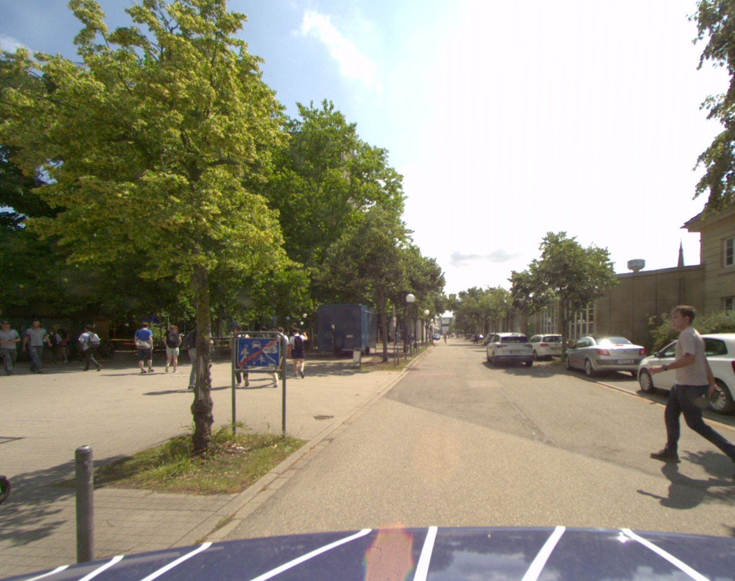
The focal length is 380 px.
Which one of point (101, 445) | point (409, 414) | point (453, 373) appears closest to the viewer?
point (101, 445)

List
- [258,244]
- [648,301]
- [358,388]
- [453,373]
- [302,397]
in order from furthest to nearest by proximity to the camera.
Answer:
1. [648,301]
2. [453,373]
3. [358,388]
4. [302,397]
5. [258,244]

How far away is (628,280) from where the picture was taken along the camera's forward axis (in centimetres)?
1942

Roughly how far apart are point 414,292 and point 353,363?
5152 millimetres

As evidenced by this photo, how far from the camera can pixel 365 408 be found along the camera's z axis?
28.5ft

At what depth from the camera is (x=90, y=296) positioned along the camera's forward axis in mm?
20293

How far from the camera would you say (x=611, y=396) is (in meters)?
8.51

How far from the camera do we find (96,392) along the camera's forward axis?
11304 millimetres

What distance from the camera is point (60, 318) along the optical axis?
78.1 feet

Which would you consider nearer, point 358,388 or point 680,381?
point 680,381

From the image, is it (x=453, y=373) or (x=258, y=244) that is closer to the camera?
(x=258, y=244)

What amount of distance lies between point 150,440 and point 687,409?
747 cm

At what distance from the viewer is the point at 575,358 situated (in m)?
12.7

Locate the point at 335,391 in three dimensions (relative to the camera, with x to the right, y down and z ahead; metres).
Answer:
(-0.85, 3.00, 11.22)

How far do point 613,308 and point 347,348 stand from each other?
15295 millimetres

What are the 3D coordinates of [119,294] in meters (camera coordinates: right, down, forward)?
(-11.62, 0.36, 20.80)

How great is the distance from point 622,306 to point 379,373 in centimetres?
1461

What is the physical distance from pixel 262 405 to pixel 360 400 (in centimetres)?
231

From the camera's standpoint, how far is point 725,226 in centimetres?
1738

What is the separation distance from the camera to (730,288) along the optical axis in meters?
16.5

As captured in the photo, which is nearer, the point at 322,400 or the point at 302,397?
the point at 322,400

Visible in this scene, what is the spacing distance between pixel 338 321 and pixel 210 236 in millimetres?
16401

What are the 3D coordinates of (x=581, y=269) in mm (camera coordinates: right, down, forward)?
(9500, -995, 15457)
